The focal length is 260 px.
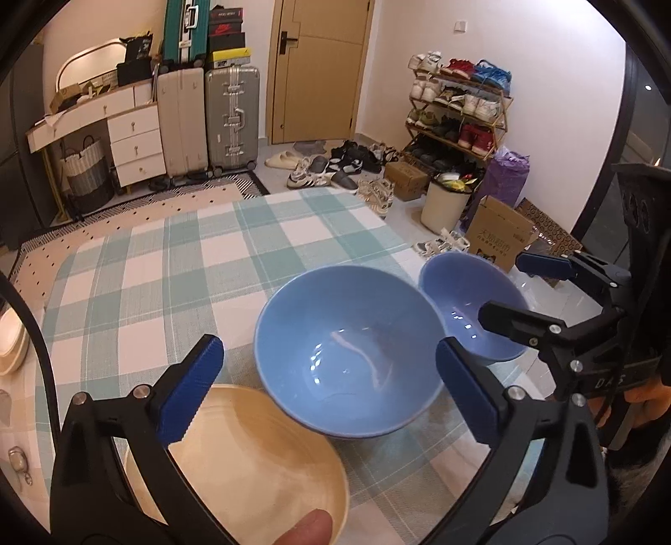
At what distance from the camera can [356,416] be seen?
0.244 meters

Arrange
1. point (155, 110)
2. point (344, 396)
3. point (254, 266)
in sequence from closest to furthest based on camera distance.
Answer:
point (344, 396) < point (254, 266) < point (155, 110)

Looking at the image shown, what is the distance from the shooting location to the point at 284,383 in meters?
0.237

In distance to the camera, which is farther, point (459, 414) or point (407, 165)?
point (407, 165)

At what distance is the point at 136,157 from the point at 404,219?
2103 mm

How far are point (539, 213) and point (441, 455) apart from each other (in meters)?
1.910

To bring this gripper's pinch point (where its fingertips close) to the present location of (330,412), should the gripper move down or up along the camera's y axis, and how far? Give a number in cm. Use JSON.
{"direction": "down", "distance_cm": 12.8}

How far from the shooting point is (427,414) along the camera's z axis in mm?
284

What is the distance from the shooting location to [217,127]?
1682 millimetres

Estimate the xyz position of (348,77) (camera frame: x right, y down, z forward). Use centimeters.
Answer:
(24.8, -222.7, 251.2)

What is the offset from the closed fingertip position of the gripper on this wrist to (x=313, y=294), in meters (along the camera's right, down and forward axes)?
(-0.017, 0.005, 0.183)

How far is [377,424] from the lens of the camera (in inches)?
8.23

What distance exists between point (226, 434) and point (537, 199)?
216.2 centimetres

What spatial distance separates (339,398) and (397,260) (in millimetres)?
319

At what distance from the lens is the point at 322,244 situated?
52.5 centimetres

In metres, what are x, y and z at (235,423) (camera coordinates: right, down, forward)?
(-0.106, 0.185, 0.241)

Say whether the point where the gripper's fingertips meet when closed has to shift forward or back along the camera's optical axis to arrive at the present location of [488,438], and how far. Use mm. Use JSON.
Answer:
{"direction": "back", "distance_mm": 71}

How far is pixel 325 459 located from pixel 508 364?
1.123 ft

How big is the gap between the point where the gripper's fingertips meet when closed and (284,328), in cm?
16.3

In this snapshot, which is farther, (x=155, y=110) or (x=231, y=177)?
(x=231, y=177)

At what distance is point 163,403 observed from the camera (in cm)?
6.4

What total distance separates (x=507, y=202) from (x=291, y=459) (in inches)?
76.75

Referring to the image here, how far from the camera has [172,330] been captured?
334 millimetres

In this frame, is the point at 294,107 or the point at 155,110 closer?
the point at 155,110

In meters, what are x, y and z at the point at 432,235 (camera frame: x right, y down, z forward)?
(0.696, -0.181, 1.612)

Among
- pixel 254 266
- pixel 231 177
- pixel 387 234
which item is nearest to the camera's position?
pixel 254 266

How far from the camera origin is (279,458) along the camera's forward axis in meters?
0.221
